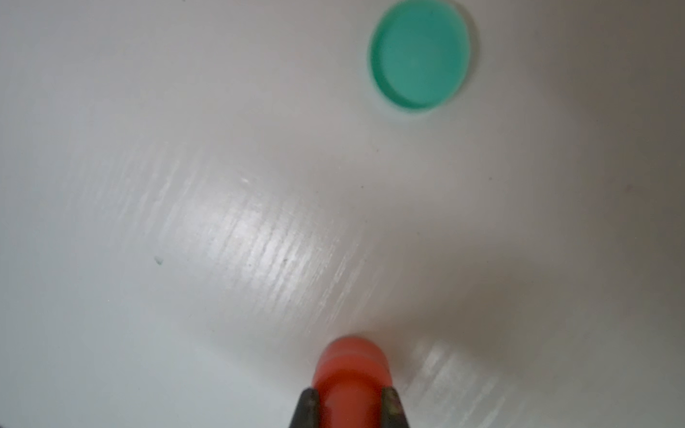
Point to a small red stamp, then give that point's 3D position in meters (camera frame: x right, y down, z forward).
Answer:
(350,421), at (0.002, 0.046, 0.075)

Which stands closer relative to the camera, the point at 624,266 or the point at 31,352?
the point at 624,266

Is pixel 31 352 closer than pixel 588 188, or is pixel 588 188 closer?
pixel 588 188

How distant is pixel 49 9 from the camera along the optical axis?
0.322 ft

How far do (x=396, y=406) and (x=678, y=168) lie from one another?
0.099 meters

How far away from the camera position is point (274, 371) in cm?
11.1

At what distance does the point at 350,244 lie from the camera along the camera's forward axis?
10.1 cm

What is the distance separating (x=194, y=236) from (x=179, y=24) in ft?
0.189

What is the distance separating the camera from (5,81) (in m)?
0.103

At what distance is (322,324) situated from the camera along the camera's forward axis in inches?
4.20

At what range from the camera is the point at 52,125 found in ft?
0.340

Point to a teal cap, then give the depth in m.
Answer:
[421,51], 0.090 m

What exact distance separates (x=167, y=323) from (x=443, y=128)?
108 millimetres

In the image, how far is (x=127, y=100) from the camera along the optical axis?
100mm

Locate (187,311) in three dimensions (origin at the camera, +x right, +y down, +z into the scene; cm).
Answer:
(-5.3, 3.1, 11.0)

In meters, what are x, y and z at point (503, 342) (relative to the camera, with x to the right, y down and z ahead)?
(0.052, 0.039, 0.102)

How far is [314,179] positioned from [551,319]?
8.5 cm

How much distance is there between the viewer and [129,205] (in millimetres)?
106
